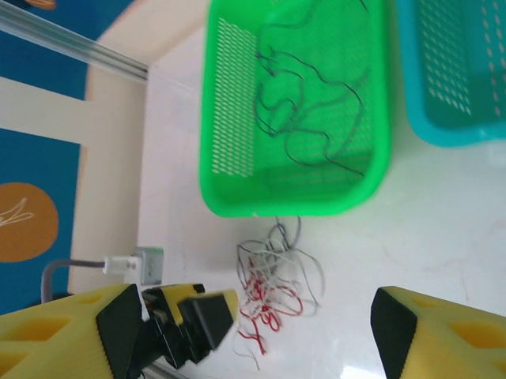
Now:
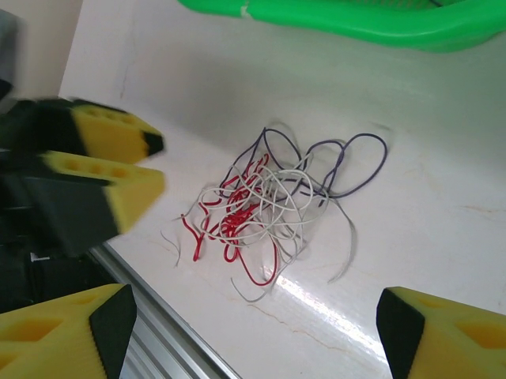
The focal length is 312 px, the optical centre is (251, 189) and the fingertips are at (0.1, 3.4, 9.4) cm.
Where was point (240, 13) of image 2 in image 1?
[252, 215]
